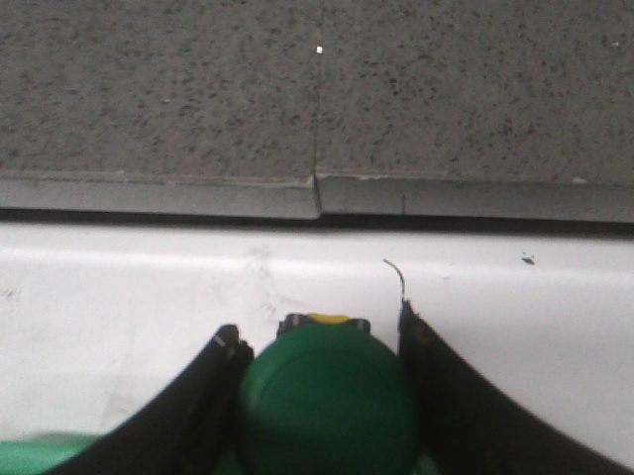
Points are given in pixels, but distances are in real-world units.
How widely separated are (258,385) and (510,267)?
20.8cm

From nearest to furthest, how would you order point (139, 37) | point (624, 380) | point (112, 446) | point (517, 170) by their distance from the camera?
point (112, 446)
point (517, 170)
point (139, 37)
point (624, 380)

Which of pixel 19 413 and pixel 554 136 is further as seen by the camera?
pixel 19 413

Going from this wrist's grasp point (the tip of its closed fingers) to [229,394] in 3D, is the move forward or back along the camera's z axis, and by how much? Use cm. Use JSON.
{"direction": "back", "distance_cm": 2.5}

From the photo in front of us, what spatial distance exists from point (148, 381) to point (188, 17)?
0.179 metres

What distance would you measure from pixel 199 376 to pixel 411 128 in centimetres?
13.2

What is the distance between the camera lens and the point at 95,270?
277mm

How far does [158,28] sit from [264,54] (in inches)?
1.87

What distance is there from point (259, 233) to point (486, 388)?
20.6cm

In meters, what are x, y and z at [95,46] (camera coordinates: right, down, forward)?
(-0.092, -0.076, 0.207)

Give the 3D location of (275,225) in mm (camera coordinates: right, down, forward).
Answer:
(-22, -1, 278)

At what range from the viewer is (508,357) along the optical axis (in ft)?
0.818

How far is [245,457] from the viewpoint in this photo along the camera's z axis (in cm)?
8.6

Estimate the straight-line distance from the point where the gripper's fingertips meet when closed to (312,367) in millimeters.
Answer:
28

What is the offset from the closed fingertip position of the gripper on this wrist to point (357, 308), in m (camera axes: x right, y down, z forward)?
(0.020, 0.012, 0.146)

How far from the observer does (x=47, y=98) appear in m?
0.201

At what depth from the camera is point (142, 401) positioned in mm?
252

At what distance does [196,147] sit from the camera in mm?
191

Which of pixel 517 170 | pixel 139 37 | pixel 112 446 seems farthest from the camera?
pixel 139 37

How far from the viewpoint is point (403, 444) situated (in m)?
0.086

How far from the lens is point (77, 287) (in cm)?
27.5

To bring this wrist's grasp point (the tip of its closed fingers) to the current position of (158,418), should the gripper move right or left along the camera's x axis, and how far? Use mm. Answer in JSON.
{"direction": "left", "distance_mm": 27}

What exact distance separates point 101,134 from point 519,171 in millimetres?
161

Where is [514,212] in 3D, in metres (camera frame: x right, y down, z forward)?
(0.085, -0.006, 0.208)

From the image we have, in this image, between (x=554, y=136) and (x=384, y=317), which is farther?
(x=384, y=317)

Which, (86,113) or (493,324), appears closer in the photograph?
(86,113)

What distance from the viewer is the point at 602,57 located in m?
0.190
